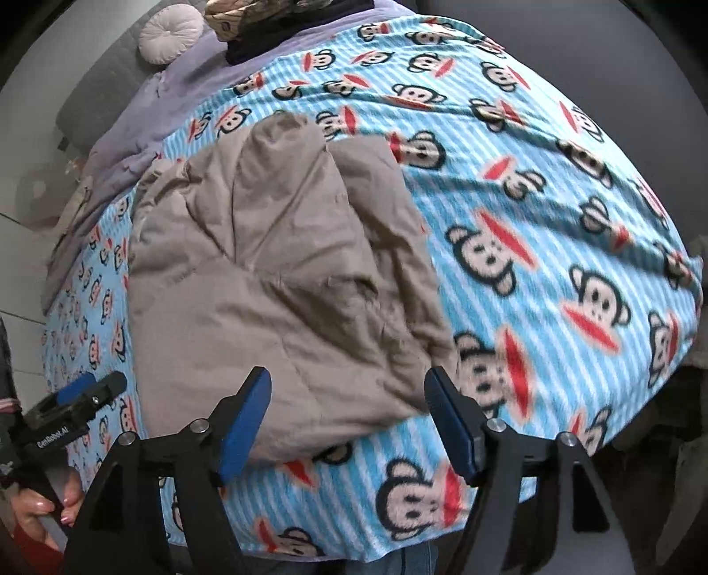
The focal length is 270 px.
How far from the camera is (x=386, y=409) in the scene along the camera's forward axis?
169 mm

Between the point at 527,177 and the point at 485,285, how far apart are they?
148 mm

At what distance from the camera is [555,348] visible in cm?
18.4

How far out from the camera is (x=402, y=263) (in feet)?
0.602

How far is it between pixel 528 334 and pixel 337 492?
215 mm

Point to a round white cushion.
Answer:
[170,32]

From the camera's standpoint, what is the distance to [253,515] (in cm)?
20.6

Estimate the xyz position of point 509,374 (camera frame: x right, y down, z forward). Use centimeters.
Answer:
(13.6, 6.3, 19.3)

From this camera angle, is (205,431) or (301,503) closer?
(205,431)

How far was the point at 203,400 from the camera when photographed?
0.157m

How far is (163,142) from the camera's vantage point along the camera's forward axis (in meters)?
0.536

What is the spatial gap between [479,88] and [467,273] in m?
0.312

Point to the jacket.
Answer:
(275, 274)

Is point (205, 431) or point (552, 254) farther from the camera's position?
point (552, 254)

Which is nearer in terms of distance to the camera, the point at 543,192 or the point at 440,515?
the point at 440,515

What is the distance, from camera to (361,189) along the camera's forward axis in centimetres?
20.1

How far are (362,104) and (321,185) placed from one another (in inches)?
10.15

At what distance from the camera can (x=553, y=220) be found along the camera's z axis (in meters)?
0.211

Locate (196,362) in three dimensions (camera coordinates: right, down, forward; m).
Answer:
(-0.109, 0.045, 0.169)
